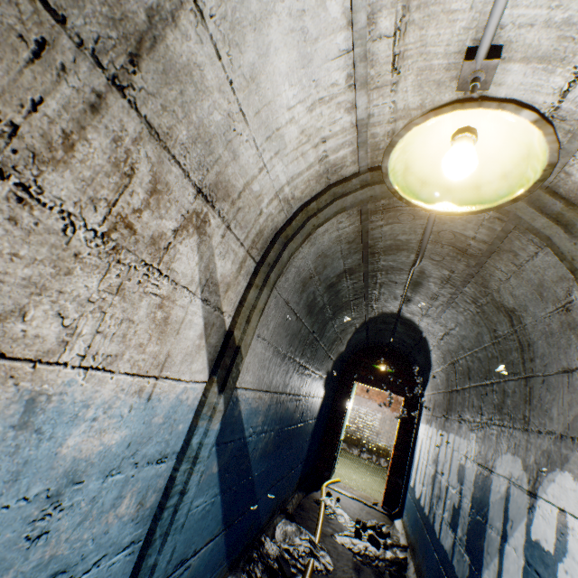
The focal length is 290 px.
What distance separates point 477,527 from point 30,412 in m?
2.93

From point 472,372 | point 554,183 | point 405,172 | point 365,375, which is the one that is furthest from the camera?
point 365,375

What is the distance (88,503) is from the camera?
926mm

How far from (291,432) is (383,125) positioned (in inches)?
124

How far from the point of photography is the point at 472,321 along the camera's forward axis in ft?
8.93

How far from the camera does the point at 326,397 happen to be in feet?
17.7

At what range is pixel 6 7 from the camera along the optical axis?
1.69 feet

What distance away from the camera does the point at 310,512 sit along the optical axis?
14.3ft

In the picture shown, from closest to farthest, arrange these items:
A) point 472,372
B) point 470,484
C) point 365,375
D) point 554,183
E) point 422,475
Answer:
point 554,183 → point 470,484 → point 472,372 → point 422,475 → point 365,375

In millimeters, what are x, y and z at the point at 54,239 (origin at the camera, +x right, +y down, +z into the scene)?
(-546, -115, 674)

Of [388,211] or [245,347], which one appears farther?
[388,211]

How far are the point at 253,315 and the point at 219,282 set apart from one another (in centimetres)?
34

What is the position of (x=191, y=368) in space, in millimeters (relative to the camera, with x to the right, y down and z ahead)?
(-431, 355, 1284)

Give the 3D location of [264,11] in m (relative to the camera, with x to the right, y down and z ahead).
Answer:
(-0.08, -0.85, 0.88)

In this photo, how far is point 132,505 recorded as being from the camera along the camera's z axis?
1120mm

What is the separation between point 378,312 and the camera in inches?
167

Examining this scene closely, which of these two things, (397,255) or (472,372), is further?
(472,372)

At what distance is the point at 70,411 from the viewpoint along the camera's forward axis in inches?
31.6

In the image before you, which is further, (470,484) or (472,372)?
(472,372)

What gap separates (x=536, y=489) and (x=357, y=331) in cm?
352

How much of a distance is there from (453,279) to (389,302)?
131 cm

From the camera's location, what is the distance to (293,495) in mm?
4301

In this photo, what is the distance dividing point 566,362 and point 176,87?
2187 millimetres
